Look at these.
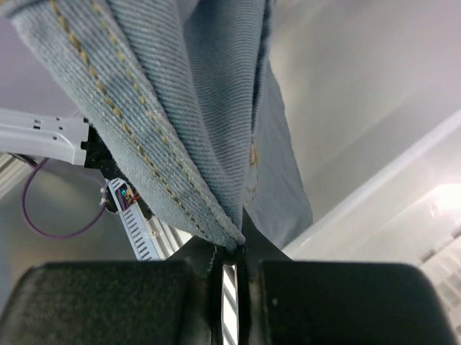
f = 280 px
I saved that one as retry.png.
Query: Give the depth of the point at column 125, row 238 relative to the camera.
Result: 21.0 inches.
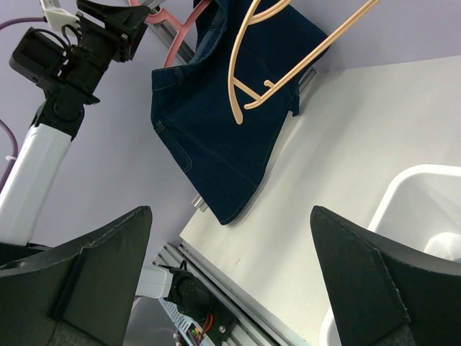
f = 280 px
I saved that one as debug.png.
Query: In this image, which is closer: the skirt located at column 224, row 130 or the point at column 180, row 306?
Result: The point at column 180, row 306.
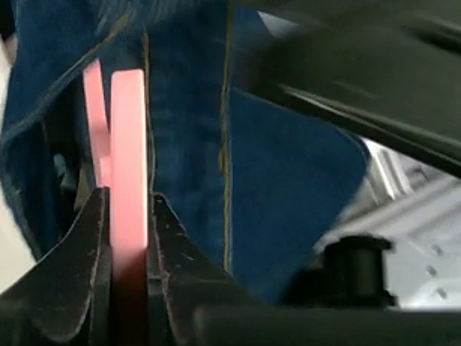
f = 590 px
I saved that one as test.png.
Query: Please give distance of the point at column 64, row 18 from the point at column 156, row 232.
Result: 4.3 inches.
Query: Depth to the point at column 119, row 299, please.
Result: 3.8 inches.
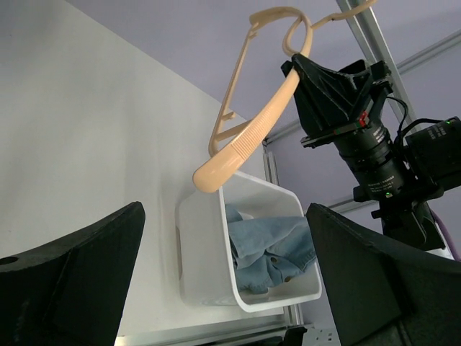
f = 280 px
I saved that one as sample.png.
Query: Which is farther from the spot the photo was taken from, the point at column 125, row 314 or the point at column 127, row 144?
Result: The point at column 127, row 144.
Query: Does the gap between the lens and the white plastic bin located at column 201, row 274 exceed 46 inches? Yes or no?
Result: No.
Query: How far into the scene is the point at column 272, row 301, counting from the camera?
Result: 22.0 inches.
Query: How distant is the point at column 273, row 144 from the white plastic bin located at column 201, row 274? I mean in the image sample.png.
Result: 32.3 inches.
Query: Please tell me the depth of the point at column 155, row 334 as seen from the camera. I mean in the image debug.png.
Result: 28.5 inches.
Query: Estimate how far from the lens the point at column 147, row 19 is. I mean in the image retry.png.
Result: 2.8 inches.
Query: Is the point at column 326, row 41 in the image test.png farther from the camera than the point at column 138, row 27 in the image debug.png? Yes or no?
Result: No.
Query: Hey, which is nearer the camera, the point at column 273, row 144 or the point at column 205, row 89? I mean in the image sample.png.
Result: The point at column 205, row 89.
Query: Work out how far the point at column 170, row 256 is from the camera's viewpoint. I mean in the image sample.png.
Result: 23.7 inches.
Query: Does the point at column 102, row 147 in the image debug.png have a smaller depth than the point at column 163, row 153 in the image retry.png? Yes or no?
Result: No.
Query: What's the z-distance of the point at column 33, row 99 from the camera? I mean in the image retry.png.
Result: 25.6 inches.
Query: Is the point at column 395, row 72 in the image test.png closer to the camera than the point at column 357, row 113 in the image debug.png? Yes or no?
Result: Yes.
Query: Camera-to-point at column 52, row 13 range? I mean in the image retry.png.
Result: 2.6 inches.
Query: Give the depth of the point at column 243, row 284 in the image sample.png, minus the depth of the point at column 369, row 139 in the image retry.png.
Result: 7.9 inches.
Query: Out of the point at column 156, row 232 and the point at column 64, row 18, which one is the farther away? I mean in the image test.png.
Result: The point at column 64, row 18.
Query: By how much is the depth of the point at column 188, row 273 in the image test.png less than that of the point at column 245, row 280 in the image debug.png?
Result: 21.5 inches.
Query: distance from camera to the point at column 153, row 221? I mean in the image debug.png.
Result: 34.5 inches.
